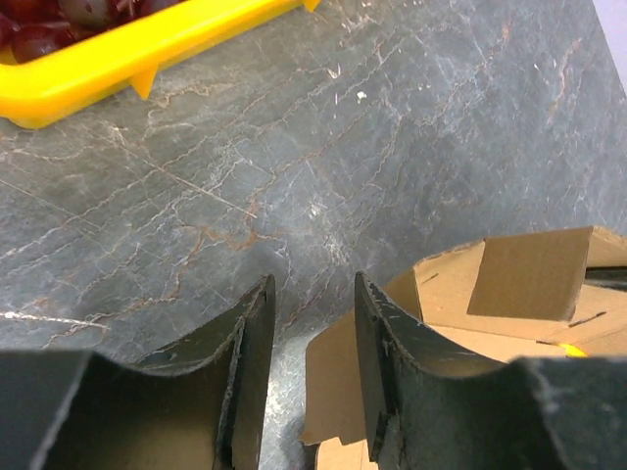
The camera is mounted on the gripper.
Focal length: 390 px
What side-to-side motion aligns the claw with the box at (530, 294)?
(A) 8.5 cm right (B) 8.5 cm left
(A) 8.5 cm right
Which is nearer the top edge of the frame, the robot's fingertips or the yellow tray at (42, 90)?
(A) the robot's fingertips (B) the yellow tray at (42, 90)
(B) the yellow tray at (42, 90)
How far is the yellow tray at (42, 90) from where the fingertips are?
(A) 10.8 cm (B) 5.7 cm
(A) 10.8 cm
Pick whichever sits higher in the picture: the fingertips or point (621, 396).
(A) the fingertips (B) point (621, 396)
(A) the fingertips
